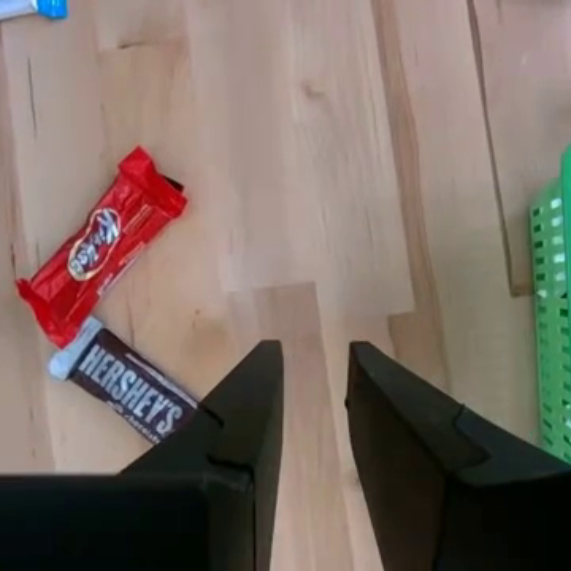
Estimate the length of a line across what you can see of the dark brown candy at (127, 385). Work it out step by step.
True span ~ 2.5 cm
Endpoints: (112, 405), (147, 360)
Apparent span = sqrt((147 - 112)**2 + (405 - 360)**2) = 57 px
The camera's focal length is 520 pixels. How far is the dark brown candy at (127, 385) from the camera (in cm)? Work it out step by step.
Depth = focal length * true span / apparent span = 520 * 2.5 / 57 = 22.8 cm
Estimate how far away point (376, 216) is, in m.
0.238
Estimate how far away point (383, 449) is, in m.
0.082
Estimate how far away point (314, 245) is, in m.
0.239
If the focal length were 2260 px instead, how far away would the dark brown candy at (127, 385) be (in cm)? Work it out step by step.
Depth = focal length * true span / apparent span = 2260 * 2.5 / 57 = 99.1 cm
